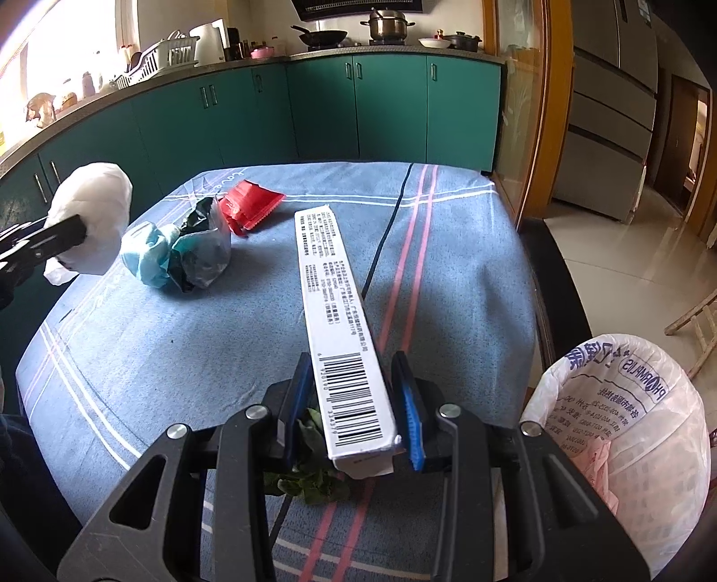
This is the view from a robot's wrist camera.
1. The long white carton — how wide is it in reality? (in mm)
Roughly 23mm.
2. Along the viewing direction, how far away is the blue-and-black wad? (in mm)
About 185mm.
